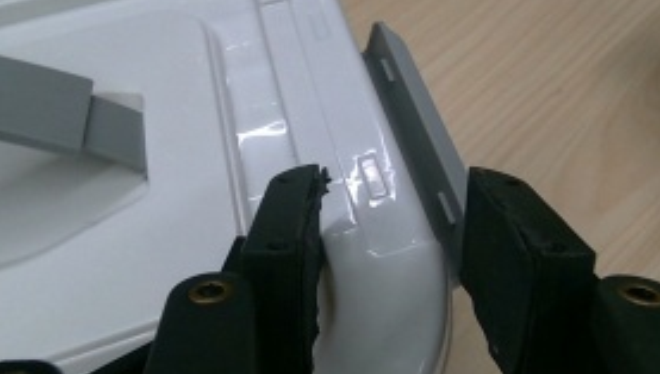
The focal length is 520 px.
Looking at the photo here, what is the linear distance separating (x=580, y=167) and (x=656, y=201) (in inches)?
1.50

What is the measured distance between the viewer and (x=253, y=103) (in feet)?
0.56

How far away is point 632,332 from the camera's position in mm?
60

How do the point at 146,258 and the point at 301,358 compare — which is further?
the point at 146,258

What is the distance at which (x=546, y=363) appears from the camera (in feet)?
0.25

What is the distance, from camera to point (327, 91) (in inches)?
6.38

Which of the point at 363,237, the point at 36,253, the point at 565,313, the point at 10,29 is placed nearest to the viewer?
the point at 565,313

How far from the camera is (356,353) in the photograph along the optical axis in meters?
0.10

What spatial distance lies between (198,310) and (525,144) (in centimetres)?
24.2

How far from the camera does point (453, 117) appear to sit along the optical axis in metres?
0.29

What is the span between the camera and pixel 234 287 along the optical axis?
0.07 m

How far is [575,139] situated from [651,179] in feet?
0.14

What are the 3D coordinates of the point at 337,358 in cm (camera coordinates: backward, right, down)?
(-10.4, 0.2, 3.5)

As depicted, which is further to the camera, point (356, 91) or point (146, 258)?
point (356, 91)

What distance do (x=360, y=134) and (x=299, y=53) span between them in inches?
1.64

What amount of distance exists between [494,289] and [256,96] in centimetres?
11.0

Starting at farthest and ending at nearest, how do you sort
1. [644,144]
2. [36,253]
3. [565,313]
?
[644,144]
[36,253]
[565,313]

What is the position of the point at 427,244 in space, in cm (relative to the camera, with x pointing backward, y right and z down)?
(-12.0, 2.3, 1.3)

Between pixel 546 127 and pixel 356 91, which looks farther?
pixel 546 127

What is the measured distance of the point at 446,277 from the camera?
117mm

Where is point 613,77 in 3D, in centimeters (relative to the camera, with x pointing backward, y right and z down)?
(-28.6, 16.1, -6.2)

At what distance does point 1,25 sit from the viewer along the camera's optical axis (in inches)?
7.93

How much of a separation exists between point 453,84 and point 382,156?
176mm
